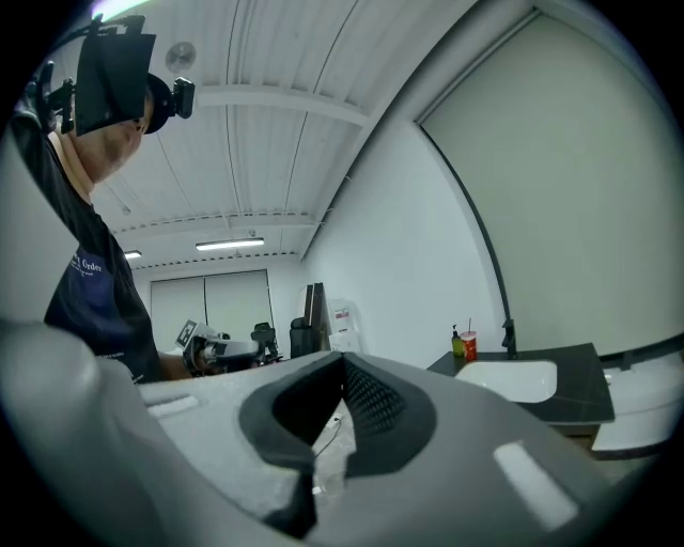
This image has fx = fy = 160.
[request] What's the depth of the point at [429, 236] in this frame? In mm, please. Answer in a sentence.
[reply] The distance between the lens and the point at [429, 236] is 1023 millimetres.
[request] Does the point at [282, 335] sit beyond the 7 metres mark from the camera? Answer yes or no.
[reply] No.
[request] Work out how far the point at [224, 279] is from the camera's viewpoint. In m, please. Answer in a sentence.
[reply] Relative to the camera, the point at [224, 279] sits at a depth of 3.580 metres.
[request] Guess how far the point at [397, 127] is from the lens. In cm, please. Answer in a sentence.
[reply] The point at [397, 127] sits 108.7 centimetres from the camera.
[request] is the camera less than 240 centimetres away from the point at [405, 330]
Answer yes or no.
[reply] Yes.
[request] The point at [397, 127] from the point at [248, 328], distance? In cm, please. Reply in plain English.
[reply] Straight-line distance, the point at [397, 127] to the point at [248, 328]: 457.8 centimetres.
